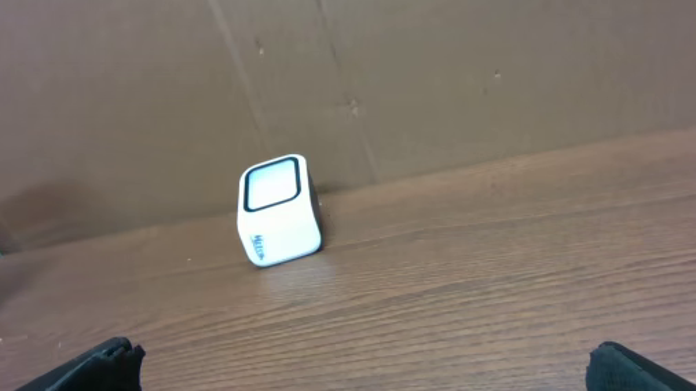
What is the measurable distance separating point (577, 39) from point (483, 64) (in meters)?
0.11

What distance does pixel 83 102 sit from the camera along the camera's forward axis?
2.352 feet

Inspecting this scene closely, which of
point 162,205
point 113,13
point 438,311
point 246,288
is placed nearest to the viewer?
point 438,311

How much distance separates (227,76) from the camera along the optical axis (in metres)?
0.64

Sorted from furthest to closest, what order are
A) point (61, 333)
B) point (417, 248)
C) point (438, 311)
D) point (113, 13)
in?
point (113, 13)
point (61, 333)
point (417, 248)
point (438, 311)

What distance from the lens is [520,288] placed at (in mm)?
367

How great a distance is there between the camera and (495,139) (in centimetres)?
59.3

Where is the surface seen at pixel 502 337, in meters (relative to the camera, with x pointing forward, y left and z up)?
(0.325, -0.116, -0.106)

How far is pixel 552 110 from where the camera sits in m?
0.56

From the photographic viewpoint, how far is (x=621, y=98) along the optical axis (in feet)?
1.75

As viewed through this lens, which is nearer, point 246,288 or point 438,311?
point 438,311

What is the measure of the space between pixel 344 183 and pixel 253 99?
0.584 feet

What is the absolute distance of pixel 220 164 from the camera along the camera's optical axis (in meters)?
0.71

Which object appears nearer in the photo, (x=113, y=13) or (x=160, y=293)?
(x=160, y=293)

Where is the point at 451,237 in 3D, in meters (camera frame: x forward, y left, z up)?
(0.469, -0.111, -0.045)

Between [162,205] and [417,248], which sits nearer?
[417,248]

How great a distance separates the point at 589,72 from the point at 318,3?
346mm

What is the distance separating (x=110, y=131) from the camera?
0.73 meters

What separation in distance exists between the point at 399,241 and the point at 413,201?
92 mm

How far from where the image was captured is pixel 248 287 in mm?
507

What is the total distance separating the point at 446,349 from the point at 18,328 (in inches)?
22.35

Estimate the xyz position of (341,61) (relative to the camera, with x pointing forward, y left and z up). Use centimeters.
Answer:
(59.2, 0.7, 17.7)

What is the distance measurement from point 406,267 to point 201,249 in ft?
1.08
